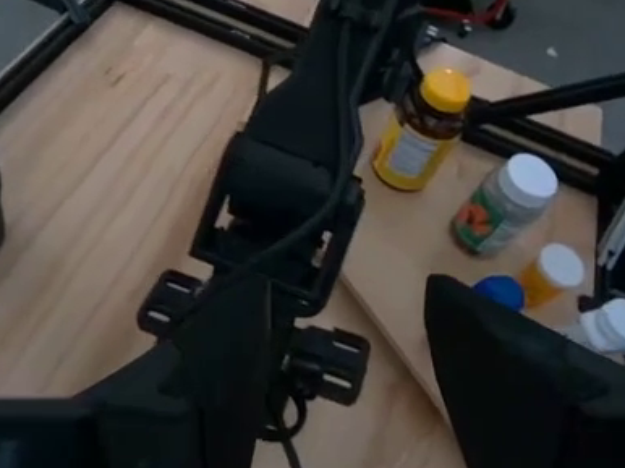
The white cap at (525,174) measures 5 centimetres across.
